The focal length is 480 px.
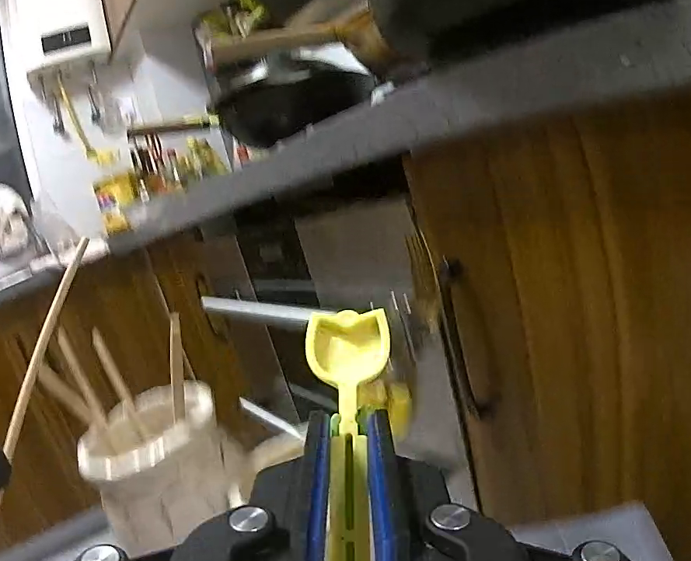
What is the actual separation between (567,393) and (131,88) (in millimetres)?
1923

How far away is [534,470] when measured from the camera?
1.270 feet

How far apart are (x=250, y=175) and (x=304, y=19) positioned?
0.86 m

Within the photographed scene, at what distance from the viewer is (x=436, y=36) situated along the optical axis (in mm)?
282

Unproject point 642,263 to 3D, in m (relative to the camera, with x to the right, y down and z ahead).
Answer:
(0.183, -0.014, 0.255)

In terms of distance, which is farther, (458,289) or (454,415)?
(454,415)

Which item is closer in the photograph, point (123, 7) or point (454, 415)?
point (454, 415)

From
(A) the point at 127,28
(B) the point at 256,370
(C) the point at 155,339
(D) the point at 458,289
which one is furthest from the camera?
(A) the point at 127,28

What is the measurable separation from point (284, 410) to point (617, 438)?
619 mm

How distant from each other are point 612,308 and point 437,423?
0.25 meters

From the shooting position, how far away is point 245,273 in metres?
0.74

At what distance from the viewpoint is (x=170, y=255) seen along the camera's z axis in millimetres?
1065

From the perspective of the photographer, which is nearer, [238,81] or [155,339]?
[238,81]

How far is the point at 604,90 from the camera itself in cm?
21.4

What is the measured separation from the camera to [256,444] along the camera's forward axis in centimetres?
107.2

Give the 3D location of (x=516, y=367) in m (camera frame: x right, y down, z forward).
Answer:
(0.140, 0.070, 0.370)

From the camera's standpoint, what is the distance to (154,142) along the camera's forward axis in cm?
158.6

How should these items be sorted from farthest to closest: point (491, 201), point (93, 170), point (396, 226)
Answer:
1. point (93, 170)
2. point (396, 226)
3. point (491, 201)

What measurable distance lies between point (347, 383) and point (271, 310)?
0.49 meters

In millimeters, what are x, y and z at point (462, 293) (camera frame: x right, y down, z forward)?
(98, 10, 394)

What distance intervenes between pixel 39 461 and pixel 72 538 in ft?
0.89

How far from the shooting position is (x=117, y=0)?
1.34 m

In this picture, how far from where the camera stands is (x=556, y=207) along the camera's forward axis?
29.4 cm
